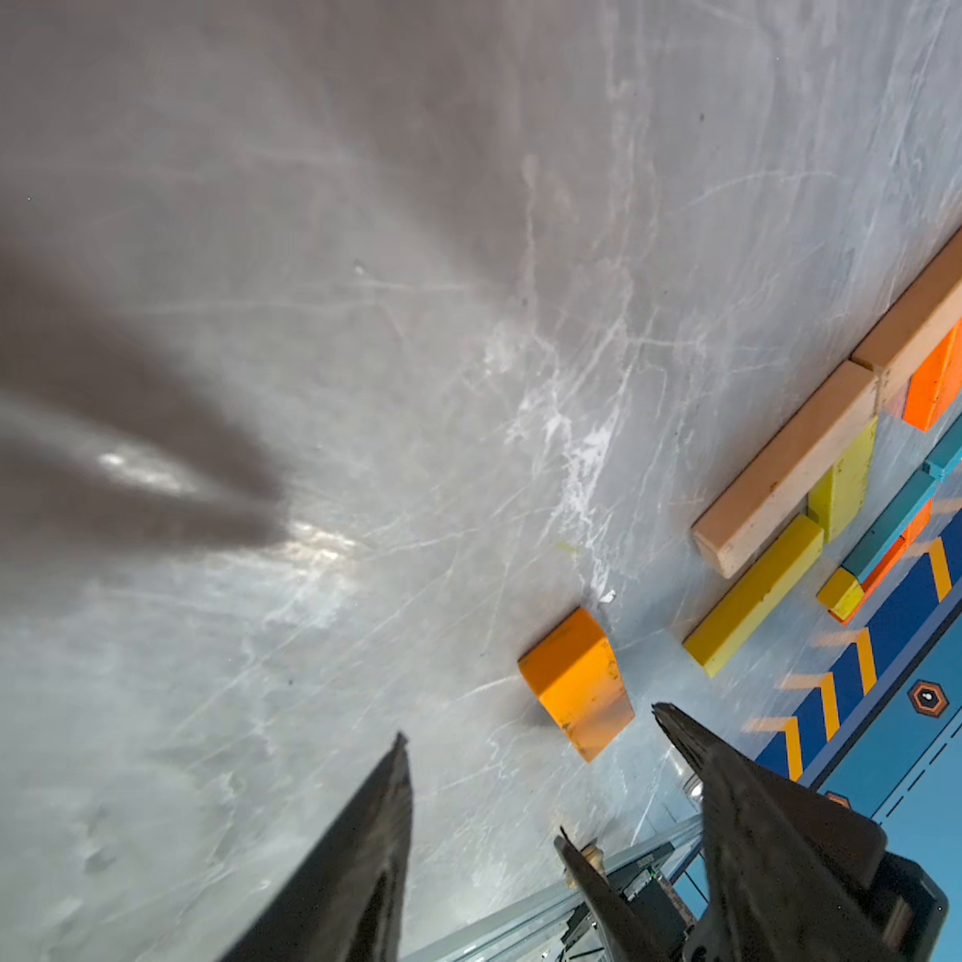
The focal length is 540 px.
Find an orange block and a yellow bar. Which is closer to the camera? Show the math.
Orange block: at (571, 672), depth ≈ 17.2 cm
Yellow bar: at (737, 616), depth ≈ 26.5 cm
Compare the depths: 17.2 < 26.5
Closer: orange block
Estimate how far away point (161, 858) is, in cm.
11.8
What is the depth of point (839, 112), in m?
0.130
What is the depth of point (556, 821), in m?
0.293
